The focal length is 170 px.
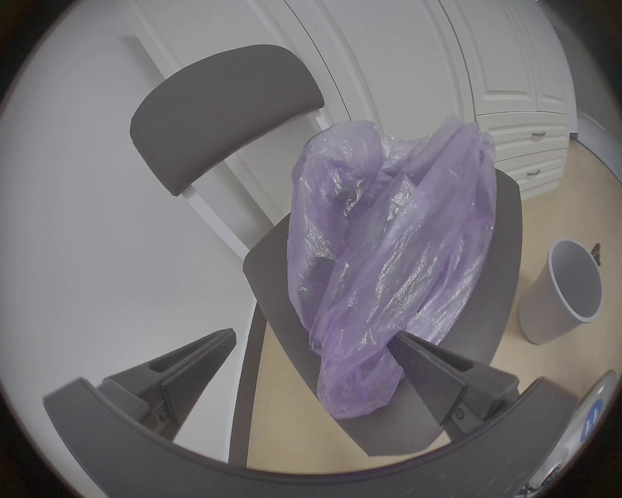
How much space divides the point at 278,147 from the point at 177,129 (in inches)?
11.53

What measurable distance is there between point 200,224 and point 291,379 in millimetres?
668

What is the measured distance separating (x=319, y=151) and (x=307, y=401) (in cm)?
66.5

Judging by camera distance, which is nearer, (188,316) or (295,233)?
(295,233)

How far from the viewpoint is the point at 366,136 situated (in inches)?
6.65

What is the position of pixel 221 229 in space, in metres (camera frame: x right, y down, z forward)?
(-0.172, -0.040, 0.303)

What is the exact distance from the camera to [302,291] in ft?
0.410

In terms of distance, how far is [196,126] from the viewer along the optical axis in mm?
199

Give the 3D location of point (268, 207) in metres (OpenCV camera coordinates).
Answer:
(-0.149, -0.154, 0.586)

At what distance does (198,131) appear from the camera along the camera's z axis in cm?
20.4

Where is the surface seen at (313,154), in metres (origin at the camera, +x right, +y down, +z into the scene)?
(0.004, -0.099, 0.160)

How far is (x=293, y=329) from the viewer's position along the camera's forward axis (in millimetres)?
170

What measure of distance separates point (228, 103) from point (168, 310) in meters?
0.533

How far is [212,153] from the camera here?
0.765 feet

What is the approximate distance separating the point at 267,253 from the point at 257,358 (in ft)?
1.843

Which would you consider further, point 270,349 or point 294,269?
point 270,349

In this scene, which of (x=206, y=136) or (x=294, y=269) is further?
(x=206, y=136)

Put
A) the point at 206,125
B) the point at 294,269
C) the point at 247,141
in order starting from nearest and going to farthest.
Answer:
1. the point at 294,269
2. the point at 206,125
3. the point at 247,141

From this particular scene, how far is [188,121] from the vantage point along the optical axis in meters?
0.189

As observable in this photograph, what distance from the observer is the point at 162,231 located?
42.5cm

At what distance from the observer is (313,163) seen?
15.5cm

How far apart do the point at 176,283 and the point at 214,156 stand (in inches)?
16.26

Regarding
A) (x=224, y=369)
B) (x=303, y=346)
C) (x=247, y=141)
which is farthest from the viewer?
(x=224, y=369)
